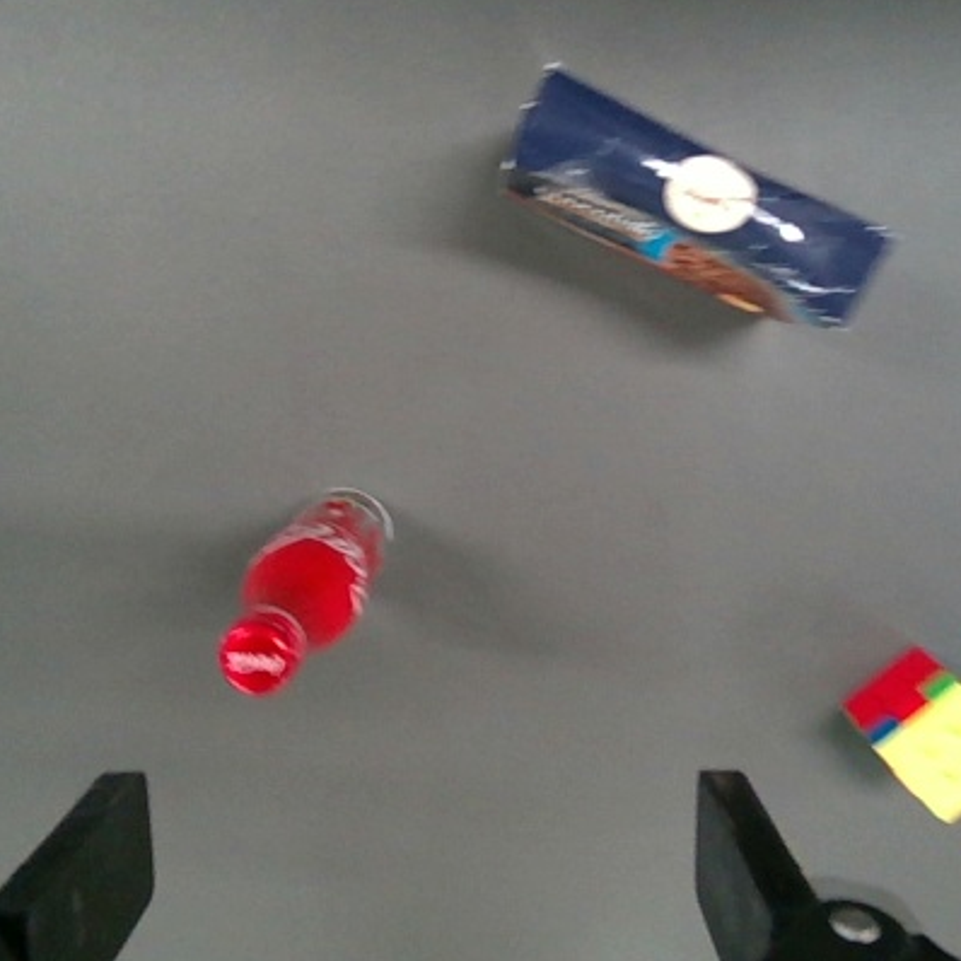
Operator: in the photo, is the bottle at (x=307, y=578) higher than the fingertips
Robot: yes
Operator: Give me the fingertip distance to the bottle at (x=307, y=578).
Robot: 250 mm
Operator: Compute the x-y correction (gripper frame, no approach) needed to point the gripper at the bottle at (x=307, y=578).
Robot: left 62 mm and down 24 mm
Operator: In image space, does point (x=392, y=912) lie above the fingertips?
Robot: no
